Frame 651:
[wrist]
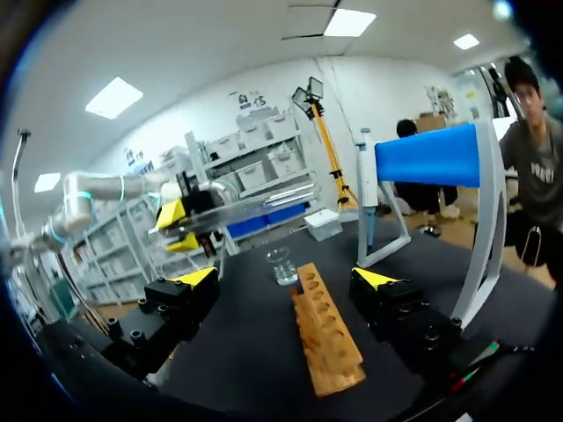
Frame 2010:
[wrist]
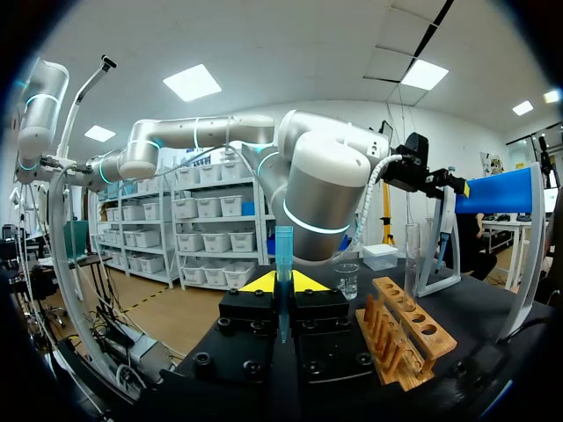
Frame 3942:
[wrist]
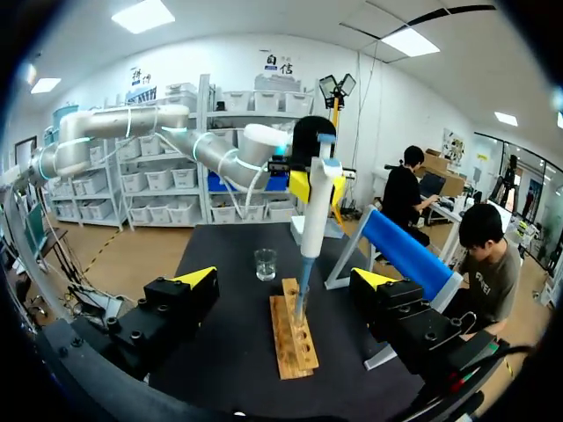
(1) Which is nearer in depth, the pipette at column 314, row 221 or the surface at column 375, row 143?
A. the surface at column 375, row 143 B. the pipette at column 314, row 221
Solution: B
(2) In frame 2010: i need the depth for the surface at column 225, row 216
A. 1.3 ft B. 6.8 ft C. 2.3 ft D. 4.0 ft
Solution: B
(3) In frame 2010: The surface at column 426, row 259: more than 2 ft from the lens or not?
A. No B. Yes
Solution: A
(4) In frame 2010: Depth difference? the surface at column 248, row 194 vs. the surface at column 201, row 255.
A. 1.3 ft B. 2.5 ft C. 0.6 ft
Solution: A
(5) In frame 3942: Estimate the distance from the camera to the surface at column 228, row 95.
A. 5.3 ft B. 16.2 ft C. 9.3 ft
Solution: A
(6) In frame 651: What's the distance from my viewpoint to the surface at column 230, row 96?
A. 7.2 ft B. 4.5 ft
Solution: A
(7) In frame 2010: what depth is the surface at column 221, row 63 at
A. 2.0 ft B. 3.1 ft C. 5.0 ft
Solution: C
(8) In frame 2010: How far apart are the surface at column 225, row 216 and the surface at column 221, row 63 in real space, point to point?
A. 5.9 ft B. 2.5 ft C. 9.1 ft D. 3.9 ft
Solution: A
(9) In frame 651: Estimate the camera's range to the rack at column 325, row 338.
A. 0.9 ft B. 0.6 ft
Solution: B
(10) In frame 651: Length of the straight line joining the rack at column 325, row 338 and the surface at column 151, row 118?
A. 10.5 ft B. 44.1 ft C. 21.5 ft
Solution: A
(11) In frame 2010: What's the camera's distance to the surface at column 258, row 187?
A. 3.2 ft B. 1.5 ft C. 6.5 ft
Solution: C
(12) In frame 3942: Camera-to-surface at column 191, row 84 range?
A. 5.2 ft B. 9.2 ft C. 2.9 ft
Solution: A
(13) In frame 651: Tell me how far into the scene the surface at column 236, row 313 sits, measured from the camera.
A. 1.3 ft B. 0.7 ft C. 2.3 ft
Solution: A
